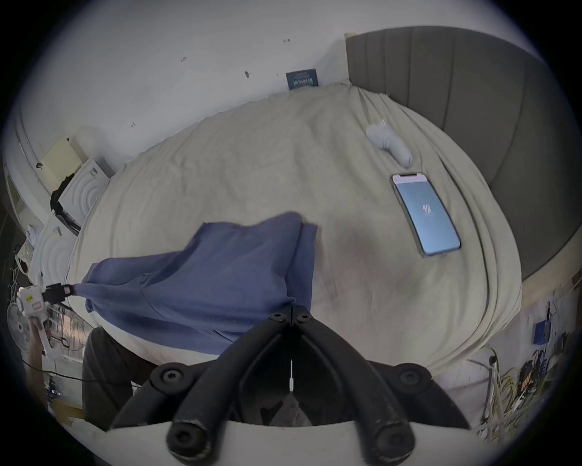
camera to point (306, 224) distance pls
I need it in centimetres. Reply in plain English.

22.6 cm or so.

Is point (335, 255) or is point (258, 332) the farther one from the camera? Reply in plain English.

Point (335, 255) is further.

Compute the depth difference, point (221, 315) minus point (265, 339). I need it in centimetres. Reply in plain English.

Point (221, 315) is farther by 9.0 cm.

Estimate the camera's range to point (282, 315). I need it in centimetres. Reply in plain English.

About 9.6 cm from the camera.

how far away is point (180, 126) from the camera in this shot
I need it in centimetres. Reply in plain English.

It's about 90.5 cm away.

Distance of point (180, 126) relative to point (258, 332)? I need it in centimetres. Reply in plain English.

Roughly 138.9 cm in a straight line.

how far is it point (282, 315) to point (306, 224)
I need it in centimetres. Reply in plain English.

roughly 14.6 cm

